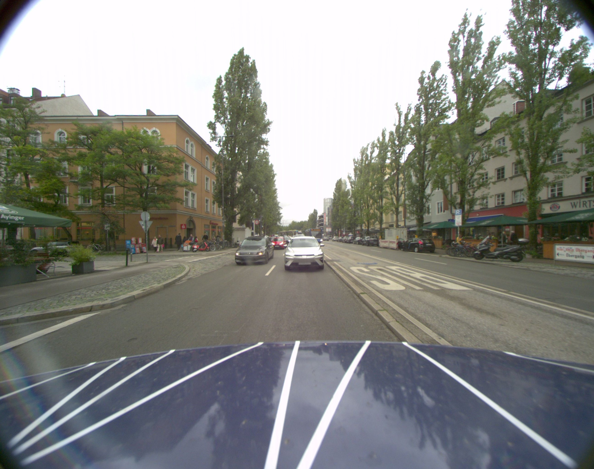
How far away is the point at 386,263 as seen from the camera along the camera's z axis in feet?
35.9

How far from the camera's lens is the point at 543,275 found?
8.85 metres

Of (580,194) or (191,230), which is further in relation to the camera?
(191,230)

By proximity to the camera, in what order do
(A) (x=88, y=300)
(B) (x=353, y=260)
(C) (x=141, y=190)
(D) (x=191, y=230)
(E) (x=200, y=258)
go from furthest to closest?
(D) (x=191, y=230)
(C) (x=141, y=190)
(E) (x=200, y=258)
(B) (x=353, y=260)
(A) (x=88, y=300)

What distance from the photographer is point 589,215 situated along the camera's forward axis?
11593mm

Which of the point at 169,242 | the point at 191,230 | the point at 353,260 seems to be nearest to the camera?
the point at 353,260

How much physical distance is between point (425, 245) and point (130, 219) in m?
34.4

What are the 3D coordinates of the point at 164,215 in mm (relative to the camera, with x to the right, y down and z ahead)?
(-17118, -2696, 26793)

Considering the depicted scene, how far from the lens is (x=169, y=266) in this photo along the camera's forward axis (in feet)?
37.1

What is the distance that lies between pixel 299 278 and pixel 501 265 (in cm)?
1163

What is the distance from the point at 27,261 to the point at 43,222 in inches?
55.1

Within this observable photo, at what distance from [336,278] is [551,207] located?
24.0m

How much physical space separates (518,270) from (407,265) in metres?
5.18

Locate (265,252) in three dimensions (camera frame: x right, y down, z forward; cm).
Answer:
(-184, 87, 1185)

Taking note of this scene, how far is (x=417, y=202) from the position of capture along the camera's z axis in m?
27.4

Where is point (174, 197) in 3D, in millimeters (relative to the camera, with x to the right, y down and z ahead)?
(-14531, -4560, 24446)

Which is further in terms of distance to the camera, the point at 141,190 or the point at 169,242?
the point at 169,242

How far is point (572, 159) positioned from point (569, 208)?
13.2 feet

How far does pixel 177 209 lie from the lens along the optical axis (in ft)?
88.2

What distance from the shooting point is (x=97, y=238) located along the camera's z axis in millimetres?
27115

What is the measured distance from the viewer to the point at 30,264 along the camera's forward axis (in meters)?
6.96

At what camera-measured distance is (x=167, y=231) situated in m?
26.7

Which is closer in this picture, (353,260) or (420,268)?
(420,268)
